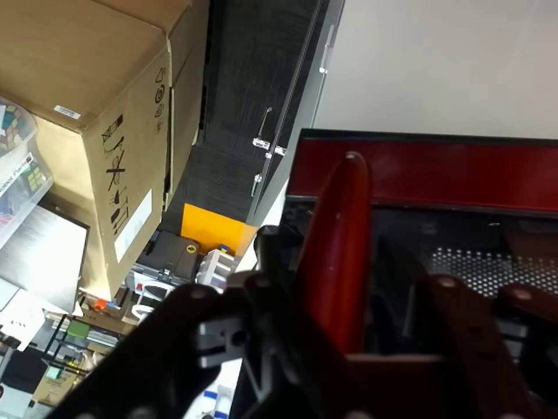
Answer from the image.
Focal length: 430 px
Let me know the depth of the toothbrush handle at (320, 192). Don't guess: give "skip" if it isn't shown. skip
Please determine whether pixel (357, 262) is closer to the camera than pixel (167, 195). Yes
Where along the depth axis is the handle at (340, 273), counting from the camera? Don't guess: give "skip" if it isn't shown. 6.1 in
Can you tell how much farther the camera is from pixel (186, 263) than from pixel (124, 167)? 69.1 in
